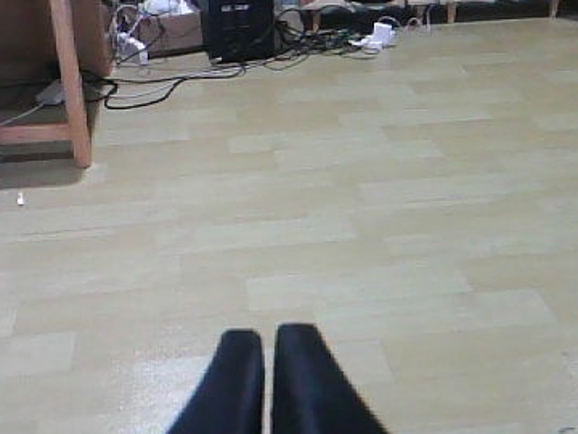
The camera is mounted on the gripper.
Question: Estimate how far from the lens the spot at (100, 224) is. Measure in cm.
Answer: 194.7

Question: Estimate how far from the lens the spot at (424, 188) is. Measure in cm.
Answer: 208.4

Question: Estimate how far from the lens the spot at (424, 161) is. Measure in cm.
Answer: 222.1

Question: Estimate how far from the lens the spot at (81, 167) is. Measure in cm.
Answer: 222.4

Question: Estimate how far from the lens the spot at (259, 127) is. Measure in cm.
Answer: 245.0

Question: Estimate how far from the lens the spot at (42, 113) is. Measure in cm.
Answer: 257.5

